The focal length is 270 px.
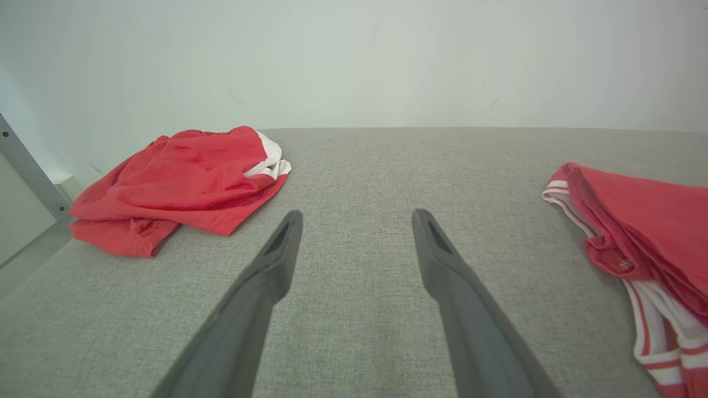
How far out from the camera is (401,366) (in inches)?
6.38

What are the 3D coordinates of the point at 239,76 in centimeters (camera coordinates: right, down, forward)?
(-25.4, -29.7, 58.1)

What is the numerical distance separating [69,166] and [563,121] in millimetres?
1300

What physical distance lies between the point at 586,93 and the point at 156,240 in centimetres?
80.4

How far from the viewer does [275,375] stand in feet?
0.528

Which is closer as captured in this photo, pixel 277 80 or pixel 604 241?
pixel 604 241

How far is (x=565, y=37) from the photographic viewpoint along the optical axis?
1.662 feet

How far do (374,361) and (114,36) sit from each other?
805 millimetres

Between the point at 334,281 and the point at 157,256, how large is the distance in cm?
16.1

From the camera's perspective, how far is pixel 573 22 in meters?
0.490

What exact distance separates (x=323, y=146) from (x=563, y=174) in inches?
11.20

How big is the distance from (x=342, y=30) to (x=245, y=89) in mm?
248

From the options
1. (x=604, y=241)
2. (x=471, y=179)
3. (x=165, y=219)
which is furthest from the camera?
(x=471, y=179)

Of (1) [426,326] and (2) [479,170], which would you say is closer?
(1) [426,326]

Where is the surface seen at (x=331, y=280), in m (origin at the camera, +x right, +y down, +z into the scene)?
(-0.018, 0.053, 0.205)

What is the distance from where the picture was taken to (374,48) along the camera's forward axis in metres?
0.539

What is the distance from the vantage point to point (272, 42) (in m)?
0.542

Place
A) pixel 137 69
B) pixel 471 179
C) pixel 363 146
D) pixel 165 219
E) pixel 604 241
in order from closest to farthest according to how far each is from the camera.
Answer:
pixel 604 241 < pixel 165 219 < pixel 471 179 < pixel 363 146 < pixel 137 69

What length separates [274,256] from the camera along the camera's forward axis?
8.4 centimetres

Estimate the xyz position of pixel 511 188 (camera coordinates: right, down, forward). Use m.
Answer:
(0.163, -0.024, 0.277)

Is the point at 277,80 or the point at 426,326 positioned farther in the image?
the point at 277,80

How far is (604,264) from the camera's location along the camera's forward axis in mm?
195

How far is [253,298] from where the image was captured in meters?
0.071
